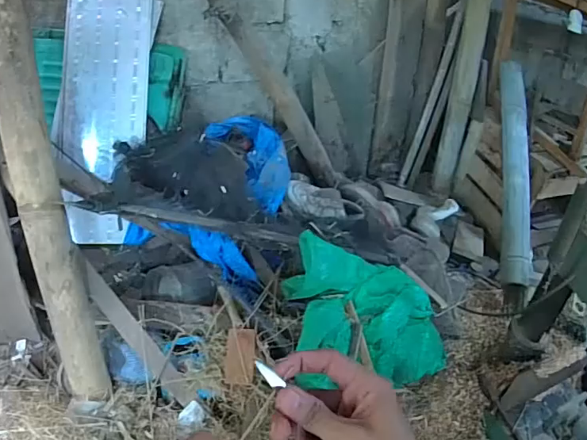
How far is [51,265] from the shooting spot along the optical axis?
77.1 cm

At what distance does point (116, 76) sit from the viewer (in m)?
1.132

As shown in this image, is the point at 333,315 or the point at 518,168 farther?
the point at 518,168

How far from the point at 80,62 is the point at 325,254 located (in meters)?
0.751

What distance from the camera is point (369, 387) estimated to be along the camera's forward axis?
1.010 feet

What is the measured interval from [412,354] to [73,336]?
66.8 cm

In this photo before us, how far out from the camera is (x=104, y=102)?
1.128 meters

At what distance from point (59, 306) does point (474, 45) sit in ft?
4.418

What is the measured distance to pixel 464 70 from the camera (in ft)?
4.702

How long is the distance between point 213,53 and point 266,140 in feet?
0.984

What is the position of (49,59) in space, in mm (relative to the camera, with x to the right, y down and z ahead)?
(-595, -452, 1118)

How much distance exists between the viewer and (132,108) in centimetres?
115.3

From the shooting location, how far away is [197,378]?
2.982 ft

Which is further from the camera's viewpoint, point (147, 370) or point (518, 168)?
point (518, 168)

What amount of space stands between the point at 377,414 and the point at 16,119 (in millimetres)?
703

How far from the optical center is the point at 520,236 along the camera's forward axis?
1209 mm

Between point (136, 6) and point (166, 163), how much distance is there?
459mm

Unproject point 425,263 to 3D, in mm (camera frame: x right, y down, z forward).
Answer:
(354, 101, 1281)

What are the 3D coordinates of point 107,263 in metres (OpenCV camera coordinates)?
(-0.463, 0.102, 1.162)

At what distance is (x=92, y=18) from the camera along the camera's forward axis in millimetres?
1098
